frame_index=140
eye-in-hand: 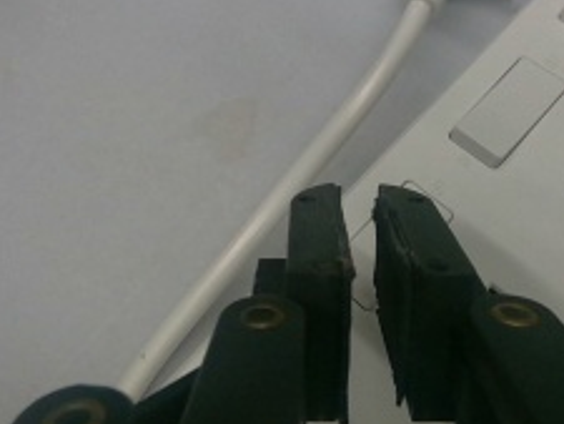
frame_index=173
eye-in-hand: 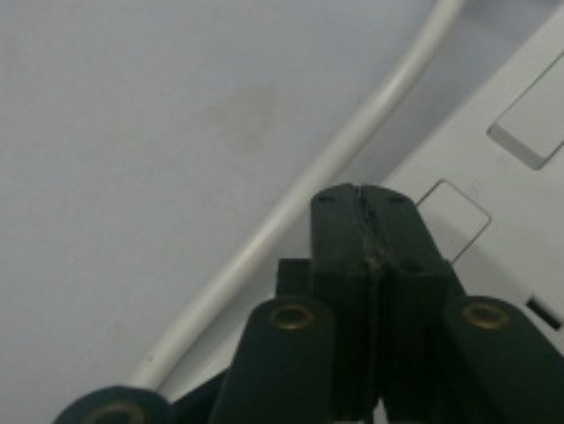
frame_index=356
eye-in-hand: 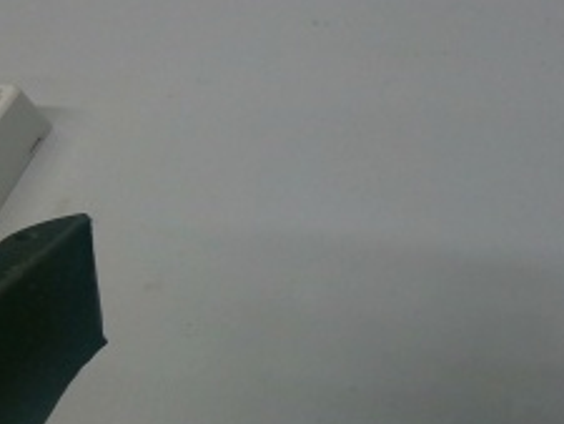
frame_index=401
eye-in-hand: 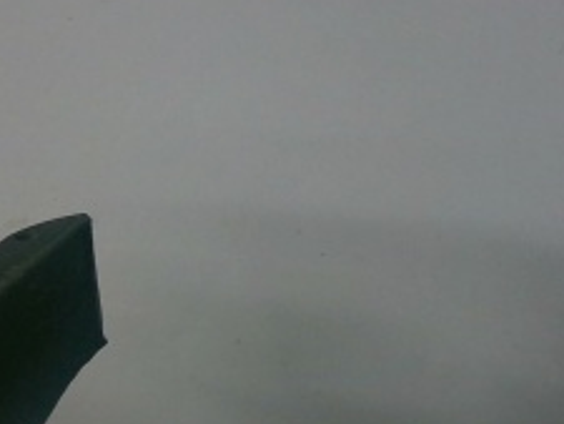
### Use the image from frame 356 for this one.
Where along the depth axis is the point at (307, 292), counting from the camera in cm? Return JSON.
{"estimate_cm": 17.7}

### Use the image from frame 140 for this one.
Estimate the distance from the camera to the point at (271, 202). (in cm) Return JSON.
{"estimate_cm": 14.2}

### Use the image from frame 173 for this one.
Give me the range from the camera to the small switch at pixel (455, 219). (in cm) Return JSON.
{"estimate_cm": 11.4}

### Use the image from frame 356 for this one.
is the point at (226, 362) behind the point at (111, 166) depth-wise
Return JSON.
{"estimate": false}

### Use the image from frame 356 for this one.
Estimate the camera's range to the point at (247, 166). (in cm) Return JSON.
{"estimate_cm": 21.2}

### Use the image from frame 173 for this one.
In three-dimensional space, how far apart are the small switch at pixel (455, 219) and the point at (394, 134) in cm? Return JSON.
{"estimate_cm": 4.2}

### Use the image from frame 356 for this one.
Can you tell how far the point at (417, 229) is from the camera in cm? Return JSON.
{"estimate_cm": 18.2}

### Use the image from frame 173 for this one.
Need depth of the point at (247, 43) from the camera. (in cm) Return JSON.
{"estimate_cm": 16.7}

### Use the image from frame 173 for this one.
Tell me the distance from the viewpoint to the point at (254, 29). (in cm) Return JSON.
{"estimate_cm": 16.9}

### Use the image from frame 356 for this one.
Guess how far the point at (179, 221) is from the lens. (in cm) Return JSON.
{"estimate_cm": 20.4}

